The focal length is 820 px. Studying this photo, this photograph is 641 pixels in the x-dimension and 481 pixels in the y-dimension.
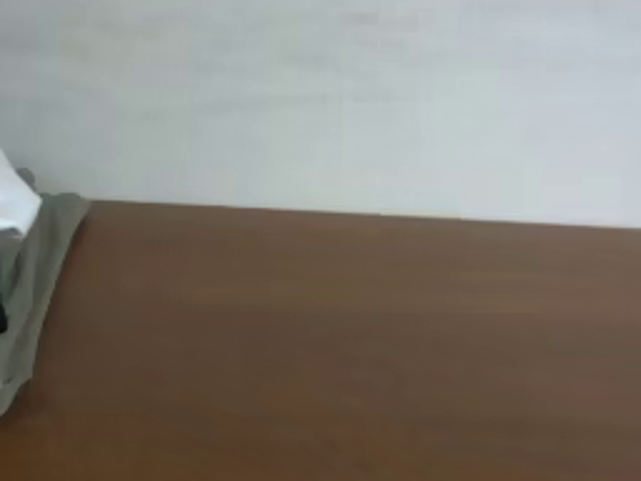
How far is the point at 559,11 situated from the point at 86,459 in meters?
0.461

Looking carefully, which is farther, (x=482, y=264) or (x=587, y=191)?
(x=587, y=191)

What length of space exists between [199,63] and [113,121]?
7.6cm

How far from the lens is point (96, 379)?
0.402 m

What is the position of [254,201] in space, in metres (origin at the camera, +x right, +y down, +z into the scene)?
(-0.054, -0.030, 0.643)

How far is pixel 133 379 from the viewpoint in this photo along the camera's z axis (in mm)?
408

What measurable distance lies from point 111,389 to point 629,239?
1.430 ft

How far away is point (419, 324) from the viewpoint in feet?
1.657

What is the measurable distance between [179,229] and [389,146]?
17.5 centimetres

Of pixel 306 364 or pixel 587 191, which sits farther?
pixel 587 191

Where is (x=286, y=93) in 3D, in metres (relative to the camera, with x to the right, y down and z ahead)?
(-0.027, -0.107, 0.616)

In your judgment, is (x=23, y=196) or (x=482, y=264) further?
(x=482, y=264)

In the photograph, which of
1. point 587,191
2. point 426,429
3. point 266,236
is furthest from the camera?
point 587,191

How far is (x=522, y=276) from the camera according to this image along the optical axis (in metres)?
0.587

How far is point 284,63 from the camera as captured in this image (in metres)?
0.606

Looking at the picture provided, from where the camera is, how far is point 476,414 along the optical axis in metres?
0.431

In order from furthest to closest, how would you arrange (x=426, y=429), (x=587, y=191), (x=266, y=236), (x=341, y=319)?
1. (x=587, y=191)
2. (x=266, y=236)
3. (x=341, y=319)
4. (x=426, y=429)

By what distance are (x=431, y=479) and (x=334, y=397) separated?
0.224 feet

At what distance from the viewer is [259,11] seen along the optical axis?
587mm

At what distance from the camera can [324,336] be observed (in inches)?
18.76

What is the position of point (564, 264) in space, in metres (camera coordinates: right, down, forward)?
(0.164, 0.018, 0.613)

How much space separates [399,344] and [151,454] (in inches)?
6.87

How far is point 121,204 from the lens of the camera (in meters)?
0.603
